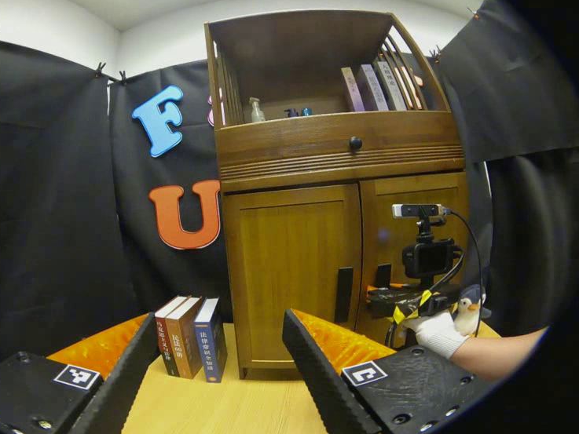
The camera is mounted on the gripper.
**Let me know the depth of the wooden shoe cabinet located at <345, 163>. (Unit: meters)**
It's roughly 0.465 meters from the lens.

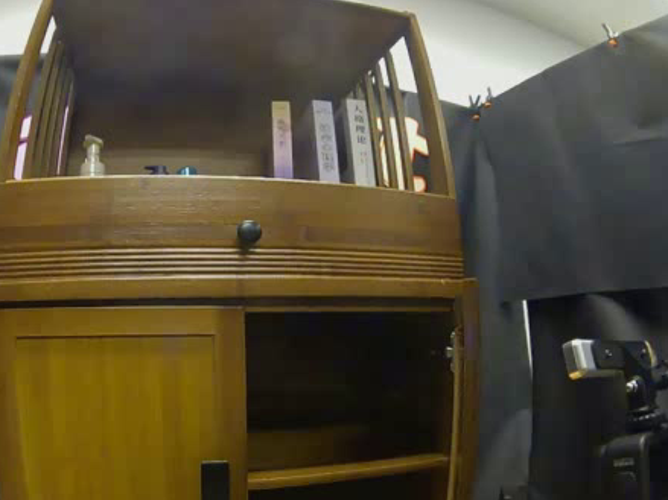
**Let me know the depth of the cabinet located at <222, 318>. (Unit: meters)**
It's roughly 0.470 meters from the lens.

